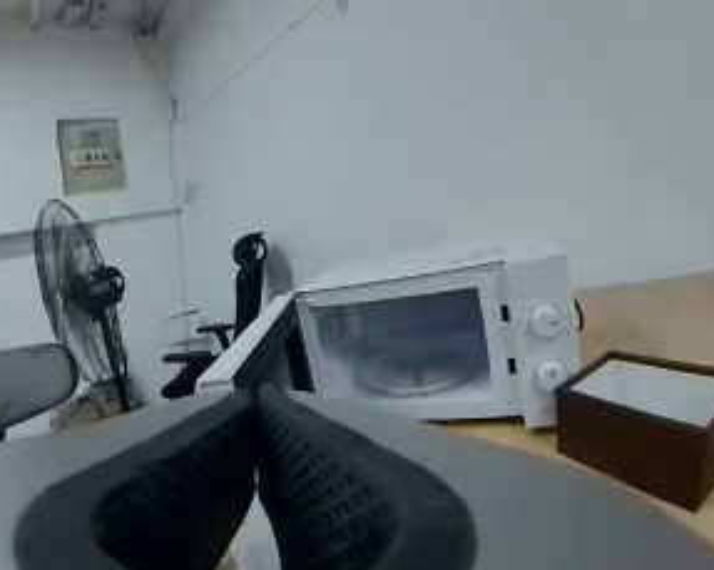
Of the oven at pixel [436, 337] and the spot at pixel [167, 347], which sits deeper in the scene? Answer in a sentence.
Between the oven at pixel [436, 337] and the spot at pixel [167, 347], the greater distance from the camera belongs to the spot at pixel [167, 347].
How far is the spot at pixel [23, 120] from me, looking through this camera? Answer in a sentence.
The distance from the camera to the spot at pixel [23, 120] comes out to 1.80m.
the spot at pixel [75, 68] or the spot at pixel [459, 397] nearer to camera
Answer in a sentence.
Comparing how far the spot at pixel [75, 68] and the spot at pixel [459, 397] are from the camera, the nearer is the spot at pixel [459, 397].
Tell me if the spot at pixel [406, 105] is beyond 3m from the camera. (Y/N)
N
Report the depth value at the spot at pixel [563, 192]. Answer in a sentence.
The distance between the lens and the spot at pixel [563, 192] is 1.27m.
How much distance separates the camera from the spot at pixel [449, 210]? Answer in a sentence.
Seen from the camera, the spot at pixel [449, 210] lies at a depth of 1.55m.
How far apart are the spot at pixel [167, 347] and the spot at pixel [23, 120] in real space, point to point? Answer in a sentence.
The real-world distance between the spot at pixel [167, 347] and the spot at pixel [23, 120] is approximately 2.06m.
